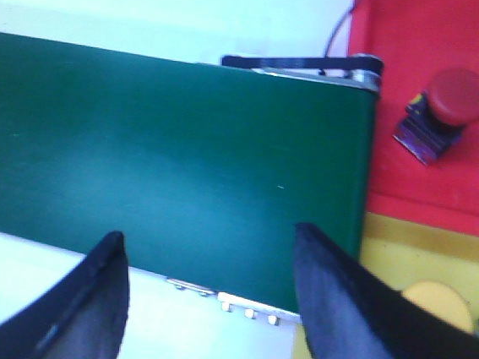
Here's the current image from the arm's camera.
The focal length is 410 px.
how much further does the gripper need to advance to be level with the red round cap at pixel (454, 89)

The red round cap at pixel (454, 89) is 157 millimetres ahead.

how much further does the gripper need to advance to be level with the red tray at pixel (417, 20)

The red tray at pixel (417, 20) is 282 millimetres ahead.

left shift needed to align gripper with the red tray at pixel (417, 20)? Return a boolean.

false

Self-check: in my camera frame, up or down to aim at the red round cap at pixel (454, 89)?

Up, in its own frame.

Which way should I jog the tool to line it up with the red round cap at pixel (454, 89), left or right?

I'm going with right.

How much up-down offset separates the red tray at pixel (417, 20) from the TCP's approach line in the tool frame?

That's 46 millimetres up, gripper frame.

